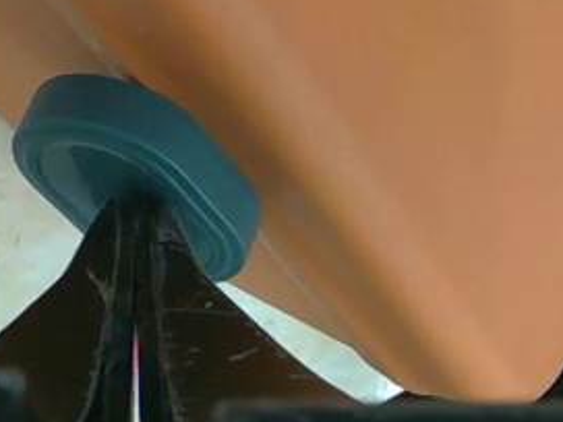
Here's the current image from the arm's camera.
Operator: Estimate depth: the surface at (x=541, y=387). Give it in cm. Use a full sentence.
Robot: Along the camera's viewing axis, the surface at (x=541, y=387) is 20.4 centimetres out.
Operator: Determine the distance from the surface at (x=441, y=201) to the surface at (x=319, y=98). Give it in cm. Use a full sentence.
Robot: Going straight from the surface at (x=441, y=201) to the surface at (x=319, y=98) covers 3.8 centimetres.
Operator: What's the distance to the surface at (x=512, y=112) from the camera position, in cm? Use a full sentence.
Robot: The estimated depth of the surface at (x=512, y=112) from the camera is 17.0 centimetres.
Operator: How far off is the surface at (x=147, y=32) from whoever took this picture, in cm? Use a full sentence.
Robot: The distance between the lens and the surface at (x=147, y=32) is 12.0 centimetres.
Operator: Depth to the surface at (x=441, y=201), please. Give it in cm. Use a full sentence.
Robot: From the lens, the surface at (x=441, y=201) is about 16.0 centimetres away.
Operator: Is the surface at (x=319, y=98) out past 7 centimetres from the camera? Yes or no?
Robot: yes
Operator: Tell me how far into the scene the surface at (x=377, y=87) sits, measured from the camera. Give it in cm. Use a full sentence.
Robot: The picture puts the surface at (x=377, y=87) at a depth of 14.1 centimetres.
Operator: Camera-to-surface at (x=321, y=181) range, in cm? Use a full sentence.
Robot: The surface at (x=321, y=181) has a depth from the camera of 14.1 centimetres.
